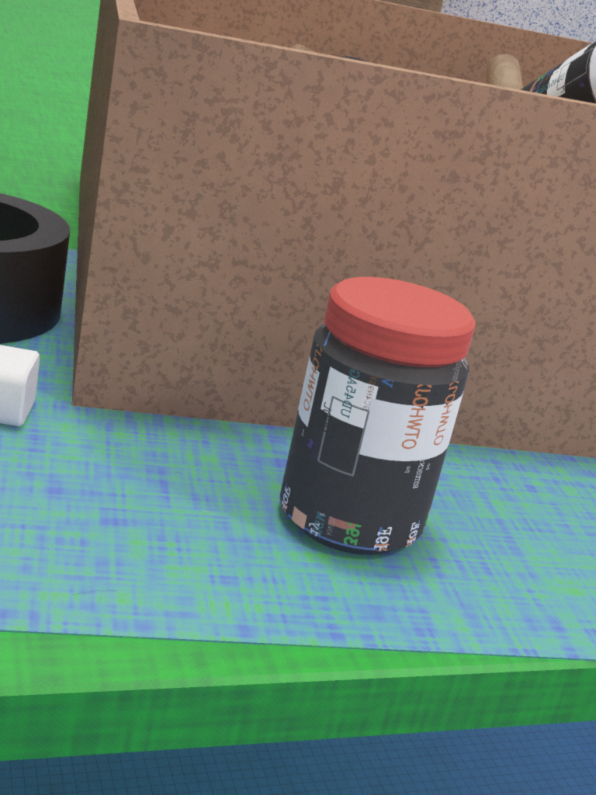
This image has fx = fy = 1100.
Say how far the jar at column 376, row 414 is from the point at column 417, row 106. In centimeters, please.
approximately 14.7 cm
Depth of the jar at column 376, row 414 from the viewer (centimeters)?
approximately 40.0 cm
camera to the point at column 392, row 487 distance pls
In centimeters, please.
approximately 41.3 cm
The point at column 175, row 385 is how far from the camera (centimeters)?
approximately 50.4 cm
